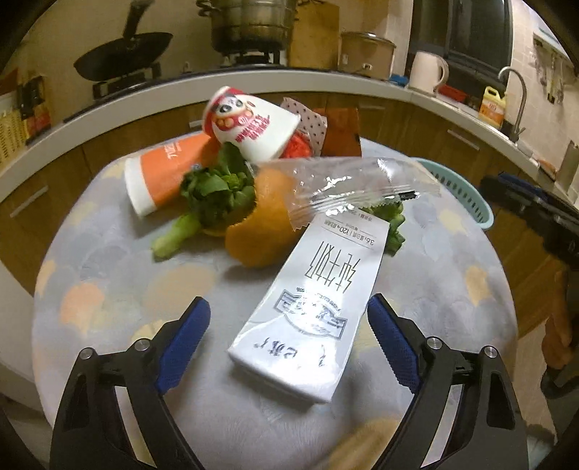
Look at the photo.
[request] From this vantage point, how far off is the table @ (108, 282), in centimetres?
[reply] 13.9 centimetres
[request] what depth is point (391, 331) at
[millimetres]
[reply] 84 millimetres
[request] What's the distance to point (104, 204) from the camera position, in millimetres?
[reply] 196 millimetres
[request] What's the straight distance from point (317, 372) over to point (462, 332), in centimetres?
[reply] 14.5 centimetres
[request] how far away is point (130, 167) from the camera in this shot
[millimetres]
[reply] 162 millimetres
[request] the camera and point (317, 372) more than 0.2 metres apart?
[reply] no
